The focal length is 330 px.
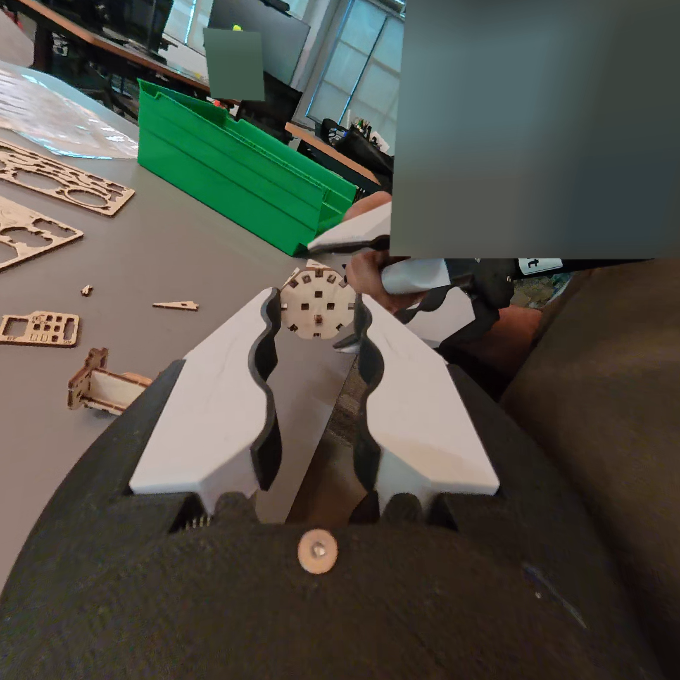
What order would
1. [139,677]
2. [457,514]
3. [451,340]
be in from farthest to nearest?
[451,340] > [457,514] > [139,677]

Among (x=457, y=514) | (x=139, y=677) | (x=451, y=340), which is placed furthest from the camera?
(x=451, y=340)

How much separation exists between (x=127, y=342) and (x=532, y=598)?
0.23m

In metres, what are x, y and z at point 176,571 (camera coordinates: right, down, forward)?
(-0.024, 0.033, 0.048)

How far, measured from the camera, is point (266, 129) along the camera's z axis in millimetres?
2933

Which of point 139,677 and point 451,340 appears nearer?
point 139,677

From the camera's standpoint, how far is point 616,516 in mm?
144

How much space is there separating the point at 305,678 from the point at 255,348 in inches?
2.80

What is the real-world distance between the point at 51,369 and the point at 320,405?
6.60 inches

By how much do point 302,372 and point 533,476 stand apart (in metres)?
0.22

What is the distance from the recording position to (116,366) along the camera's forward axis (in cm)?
19.4

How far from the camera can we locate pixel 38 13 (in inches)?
61.09

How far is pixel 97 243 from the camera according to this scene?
0.27 m

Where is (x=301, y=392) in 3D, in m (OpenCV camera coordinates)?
(-0.032, 0.040, 0.258)

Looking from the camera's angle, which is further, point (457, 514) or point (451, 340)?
point (451, 340)

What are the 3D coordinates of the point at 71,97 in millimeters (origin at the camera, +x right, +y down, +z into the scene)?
(-470, -423, 534)

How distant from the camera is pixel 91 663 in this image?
40mm

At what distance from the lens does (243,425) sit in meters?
0.07

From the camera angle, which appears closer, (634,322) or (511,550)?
(511,550)

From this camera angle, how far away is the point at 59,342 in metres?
0.18

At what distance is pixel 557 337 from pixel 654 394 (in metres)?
0.09

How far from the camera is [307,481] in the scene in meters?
0.20

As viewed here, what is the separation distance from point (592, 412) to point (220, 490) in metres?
0.19
